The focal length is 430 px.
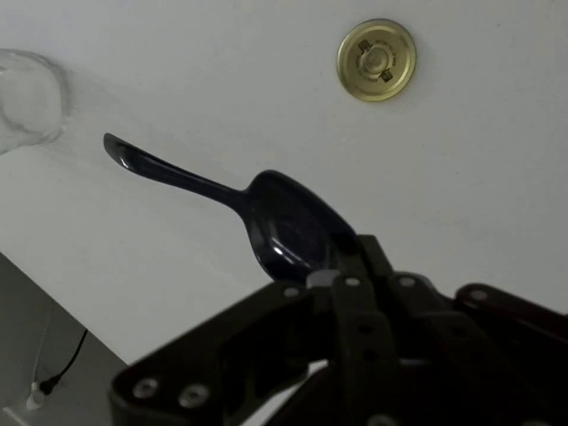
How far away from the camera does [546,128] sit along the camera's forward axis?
1.280 feet

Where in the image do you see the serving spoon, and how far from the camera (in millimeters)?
[289, 227], 181 millimeters

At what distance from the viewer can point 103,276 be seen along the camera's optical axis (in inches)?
18.71

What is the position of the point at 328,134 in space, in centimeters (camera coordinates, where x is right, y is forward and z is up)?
(4.1, 40.5, 7.3)

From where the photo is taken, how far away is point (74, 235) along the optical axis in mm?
461

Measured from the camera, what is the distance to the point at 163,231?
45.1cm

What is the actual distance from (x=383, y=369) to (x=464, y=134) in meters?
0.360

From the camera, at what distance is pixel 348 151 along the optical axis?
40.9 centimetres

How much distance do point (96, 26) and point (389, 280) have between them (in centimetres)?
37.6

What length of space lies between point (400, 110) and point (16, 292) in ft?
2.972

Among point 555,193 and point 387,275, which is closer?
point 387,275

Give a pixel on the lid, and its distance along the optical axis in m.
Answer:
(376, 59), 0.375 m

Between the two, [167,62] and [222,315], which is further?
[167,62]

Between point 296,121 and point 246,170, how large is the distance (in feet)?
0.220

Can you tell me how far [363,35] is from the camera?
0.370 m

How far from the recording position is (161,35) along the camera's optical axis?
387mm

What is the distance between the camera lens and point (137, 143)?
1.383 ft

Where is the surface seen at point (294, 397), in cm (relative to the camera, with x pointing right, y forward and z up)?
(0.2, 8.6, -3.7)

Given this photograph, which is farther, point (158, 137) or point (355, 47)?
point (158, 137)
